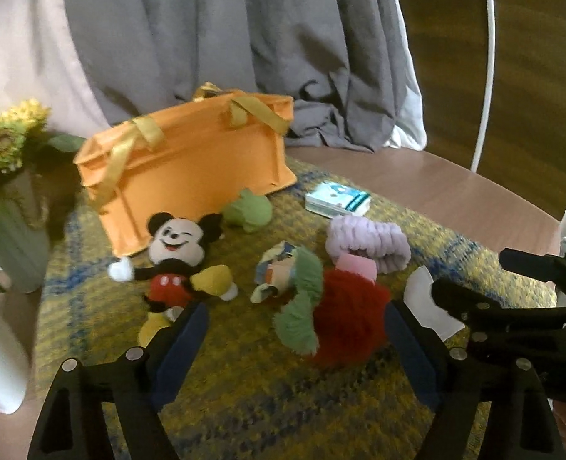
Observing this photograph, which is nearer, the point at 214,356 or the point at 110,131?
the point at 214,356

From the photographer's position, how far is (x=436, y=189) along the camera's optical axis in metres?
0.39

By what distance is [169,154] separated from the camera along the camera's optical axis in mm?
259

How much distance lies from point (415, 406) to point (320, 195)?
0.843ft

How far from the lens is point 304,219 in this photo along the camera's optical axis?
1.071ft

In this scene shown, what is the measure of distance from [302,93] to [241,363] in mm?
582

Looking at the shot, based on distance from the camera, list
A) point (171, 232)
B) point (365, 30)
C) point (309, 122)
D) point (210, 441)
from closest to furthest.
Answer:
point (210, 441), point (171, 232), point (365, 30), point (309, 122)

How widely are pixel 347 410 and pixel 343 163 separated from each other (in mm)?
436

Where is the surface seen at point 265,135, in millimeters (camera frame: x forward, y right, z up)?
(330, -24, 129)

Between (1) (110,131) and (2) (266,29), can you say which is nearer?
(1) (110,131)

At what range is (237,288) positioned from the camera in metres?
0.24

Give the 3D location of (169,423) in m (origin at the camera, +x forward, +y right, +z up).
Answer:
(0.133, -0.085, -0.140)

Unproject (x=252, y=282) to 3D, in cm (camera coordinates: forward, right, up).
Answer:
(24.7, -3.0, -5.1)

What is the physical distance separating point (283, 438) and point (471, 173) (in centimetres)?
59.2

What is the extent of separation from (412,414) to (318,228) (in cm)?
23.0

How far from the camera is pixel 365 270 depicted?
0.21 metres

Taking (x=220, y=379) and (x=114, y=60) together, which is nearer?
(x=220, y=379)

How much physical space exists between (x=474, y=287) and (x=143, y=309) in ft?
1.12

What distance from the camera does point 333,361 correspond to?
15.9 centimetres

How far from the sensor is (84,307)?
0.713ft

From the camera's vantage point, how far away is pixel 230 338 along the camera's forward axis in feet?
0.64

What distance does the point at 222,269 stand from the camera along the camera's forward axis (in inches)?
8.29

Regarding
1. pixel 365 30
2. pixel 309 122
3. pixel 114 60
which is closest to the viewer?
pixel 114 60
